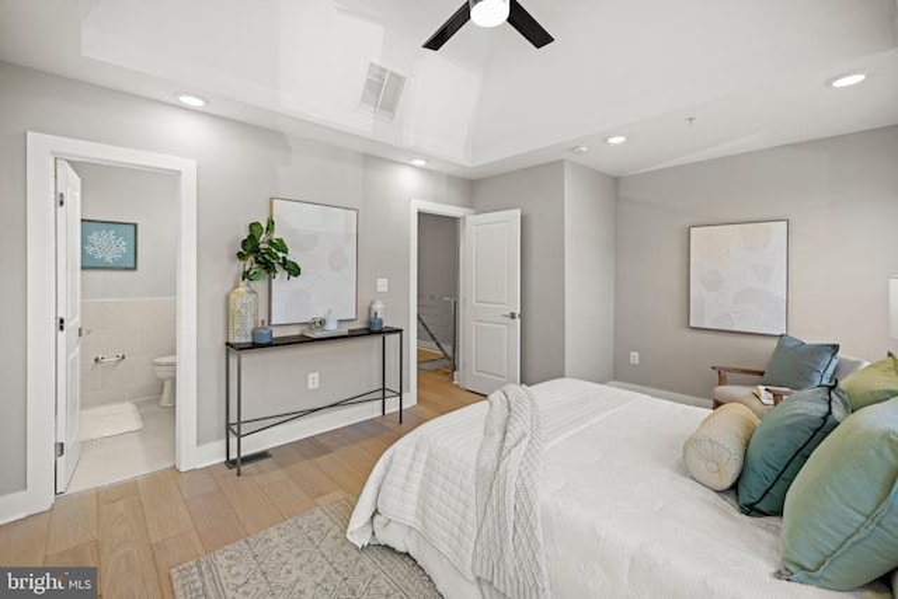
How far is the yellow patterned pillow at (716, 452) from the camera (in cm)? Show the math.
Opposite edges: (740, 403), (699, 483)
Actual size ≈ 30.5 cm
Apparent size = √((740 - 699)² + (483 - 403)²) = 90 px
Focal length ≈ 420 px
Depth = focal length · actual size / apparent size = 420 · 30.5 / 90 = 142.3 cm
